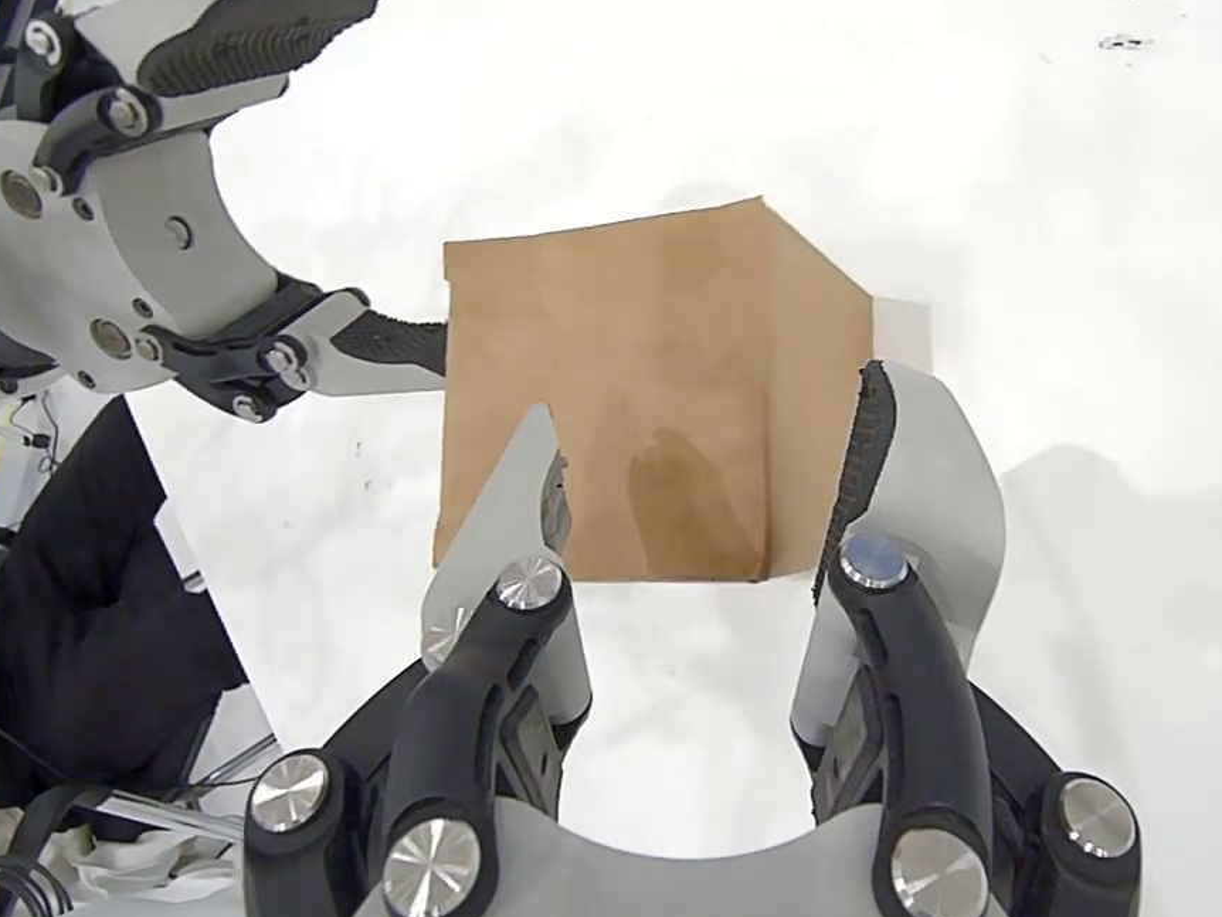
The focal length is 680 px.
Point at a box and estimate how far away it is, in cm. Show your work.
Position in the image: (693, 356)
Edge pixels: (650, 579), (662, 215)
Apparent size = √((662 − 650)² + (579 − 215)²) = 364 px
Real size ≈ 7.5 cm
Distance = focal length × real size / apparent size = 680 × 7.5 / 364 = 14.0 cm
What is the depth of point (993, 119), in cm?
19.7
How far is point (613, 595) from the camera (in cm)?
25.4
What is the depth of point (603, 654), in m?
0.25
